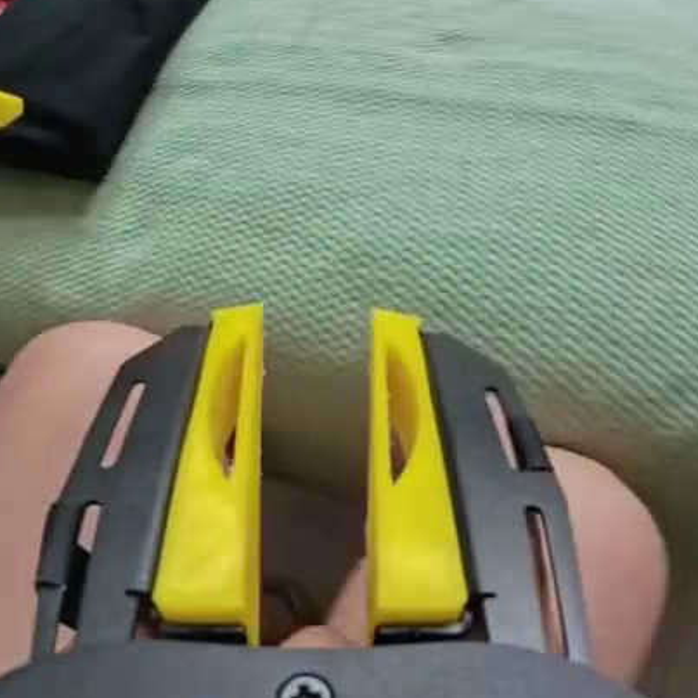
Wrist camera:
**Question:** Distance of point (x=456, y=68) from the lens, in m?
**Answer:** 0.326 meters

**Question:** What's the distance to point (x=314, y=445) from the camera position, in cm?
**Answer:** 28.6 centimeters

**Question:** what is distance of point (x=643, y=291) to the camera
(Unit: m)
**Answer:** 0.245 meters

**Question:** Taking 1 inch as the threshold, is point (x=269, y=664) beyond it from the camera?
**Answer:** yes

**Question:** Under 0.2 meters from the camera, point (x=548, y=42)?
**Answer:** no

